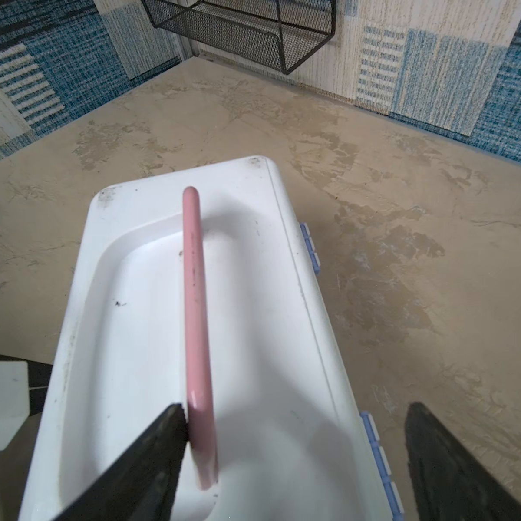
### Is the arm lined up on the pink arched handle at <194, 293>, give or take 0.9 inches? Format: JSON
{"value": false}

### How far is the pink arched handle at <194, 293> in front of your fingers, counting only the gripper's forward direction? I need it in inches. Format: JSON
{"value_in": 1.4}

